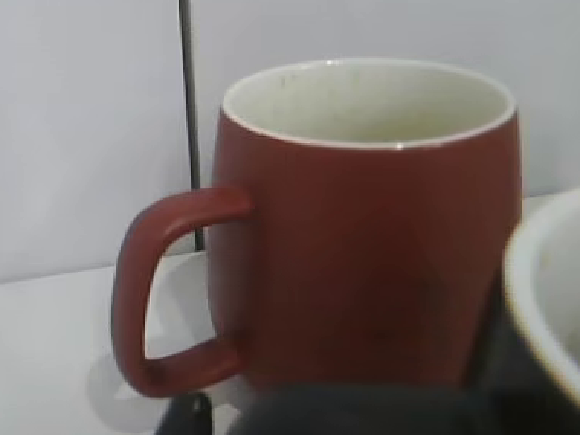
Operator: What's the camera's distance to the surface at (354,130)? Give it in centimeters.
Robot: 25 cm
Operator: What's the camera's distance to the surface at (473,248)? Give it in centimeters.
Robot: 19 cm
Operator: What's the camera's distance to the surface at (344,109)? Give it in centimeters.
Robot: 24 cm
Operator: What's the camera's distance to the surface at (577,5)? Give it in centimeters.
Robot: 33 cm
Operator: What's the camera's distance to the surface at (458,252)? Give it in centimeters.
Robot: 19 cm
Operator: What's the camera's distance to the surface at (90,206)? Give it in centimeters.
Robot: 28 cm
